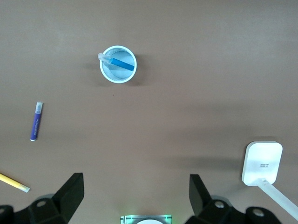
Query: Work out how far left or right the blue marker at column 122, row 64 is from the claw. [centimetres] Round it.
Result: 6 to the left
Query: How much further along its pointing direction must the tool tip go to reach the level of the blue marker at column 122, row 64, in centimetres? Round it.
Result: 34
